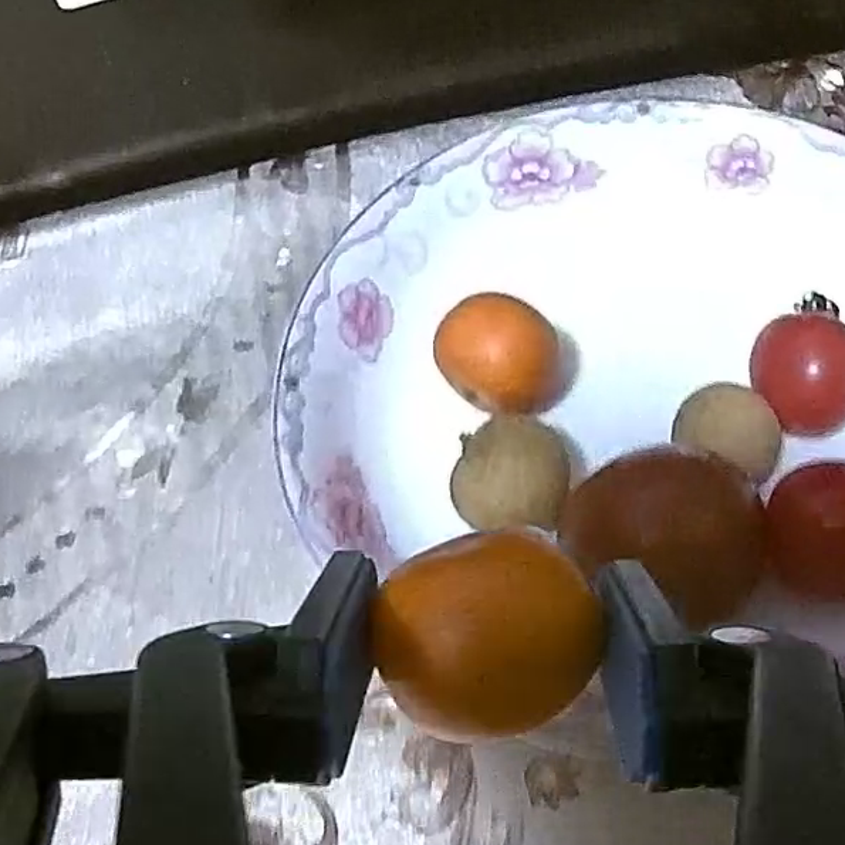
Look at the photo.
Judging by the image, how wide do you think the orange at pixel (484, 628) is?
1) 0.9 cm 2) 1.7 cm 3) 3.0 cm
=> 3
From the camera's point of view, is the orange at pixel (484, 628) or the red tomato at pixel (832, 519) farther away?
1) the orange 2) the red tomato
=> 2
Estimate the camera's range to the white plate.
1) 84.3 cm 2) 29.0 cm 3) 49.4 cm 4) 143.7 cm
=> 2
